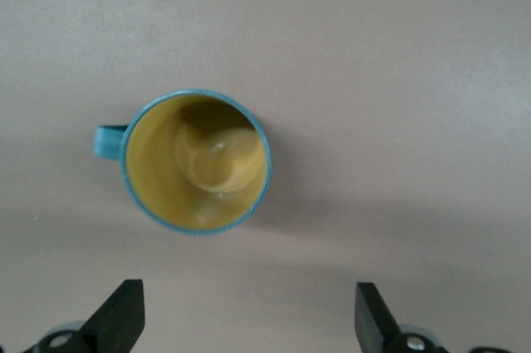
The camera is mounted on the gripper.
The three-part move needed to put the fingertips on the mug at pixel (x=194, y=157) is 6 cm left, 4 cm up and 14 cm forward.
